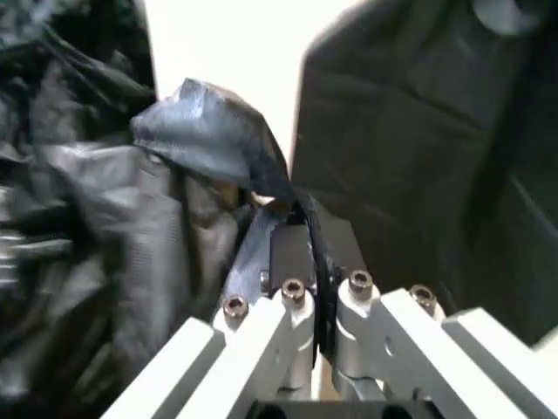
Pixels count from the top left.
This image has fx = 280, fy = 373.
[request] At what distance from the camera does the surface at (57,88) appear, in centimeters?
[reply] That's 65.6 cm.
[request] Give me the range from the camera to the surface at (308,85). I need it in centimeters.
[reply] Its depth is about 29.2 cm.
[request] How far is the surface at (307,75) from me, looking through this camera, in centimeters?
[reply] Close to 28.5 cm.
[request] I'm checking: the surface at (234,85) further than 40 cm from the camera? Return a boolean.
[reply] True
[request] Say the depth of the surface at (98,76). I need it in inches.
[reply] Roughly 26.2 in.
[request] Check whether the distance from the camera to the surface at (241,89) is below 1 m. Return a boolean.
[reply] True
